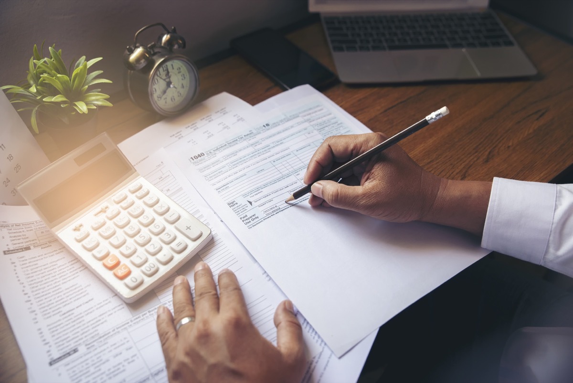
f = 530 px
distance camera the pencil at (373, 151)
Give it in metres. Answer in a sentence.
The scene depth at the pencil at (373, 151) is 0.560 m.
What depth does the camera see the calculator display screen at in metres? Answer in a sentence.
The estimated depth of the calculator display screen from the camera is 0.559 m.
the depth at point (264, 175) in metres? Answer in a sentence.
The range from the camera to point (264, 175) is 0.619 m.
